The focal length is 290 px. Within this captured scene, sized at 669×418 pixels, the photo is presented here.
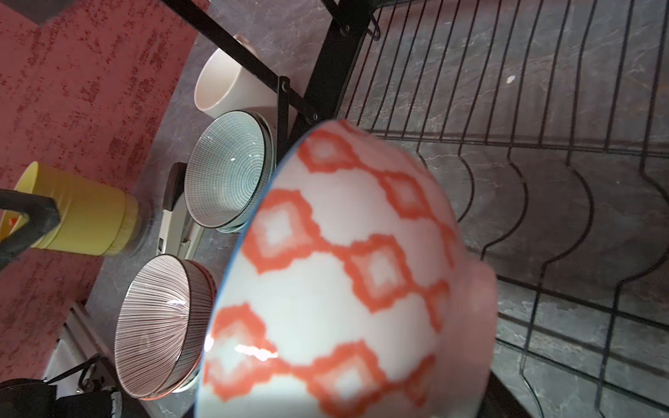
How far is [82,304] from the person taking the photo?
0.627 meters

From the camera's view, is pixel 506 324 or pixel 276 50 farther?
pixel 276 50

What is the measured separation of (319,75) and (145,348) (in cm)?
30.9

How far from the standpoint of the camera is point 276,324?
0.056 meters

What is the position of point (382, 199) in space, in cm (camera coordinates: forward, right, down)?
(6.6, 1.1, -0.2)

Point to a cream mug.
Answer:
(227, 84)

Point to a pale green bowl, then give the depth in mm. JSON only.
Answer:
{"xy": [227, 169], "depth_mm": 341}

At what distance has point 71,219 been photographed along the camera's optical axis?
0.448 meters

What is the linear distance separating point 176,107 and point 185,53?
18.7 centimetres

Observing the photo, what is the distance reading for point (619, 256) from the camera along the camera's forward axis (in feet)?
0.563

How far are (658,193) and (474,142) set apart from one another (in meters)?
0.115

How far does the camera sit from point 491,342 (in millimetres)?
66

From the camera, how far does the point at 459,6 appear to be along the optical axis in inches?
11.02

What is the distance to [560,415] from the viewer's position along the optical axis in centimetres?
16.9

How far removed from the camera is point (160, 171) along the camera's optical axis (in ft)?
1.888

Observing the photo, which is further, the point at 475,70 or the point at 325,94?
the point at 325,94

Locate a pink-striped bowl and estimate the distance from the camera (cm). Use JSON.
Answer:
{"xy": [156, 324], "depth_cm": 31.8}

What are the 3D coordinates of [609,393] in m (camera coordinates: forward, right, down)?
(0.160, 0.159, 0.099)

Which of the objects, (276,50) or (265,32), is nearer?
(276,50)

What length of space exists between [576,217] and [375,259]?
0.661 feet
